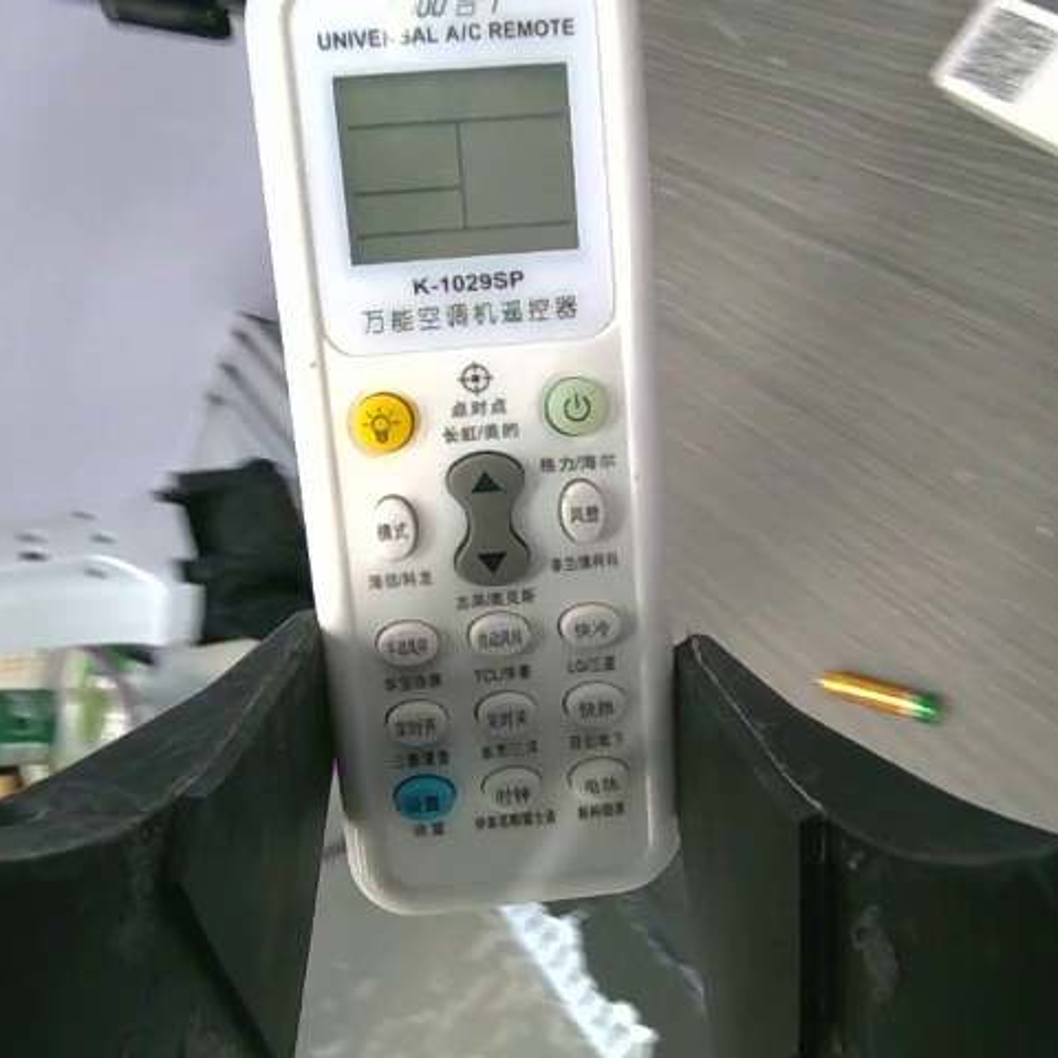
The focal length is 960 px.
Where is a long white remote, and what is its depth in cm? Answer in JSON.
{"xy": [450, 109], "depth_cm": 11.8}
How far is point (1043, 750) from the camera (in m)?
0.323
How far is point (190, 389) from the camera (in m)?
0.779
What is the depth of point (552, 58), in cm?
11.8
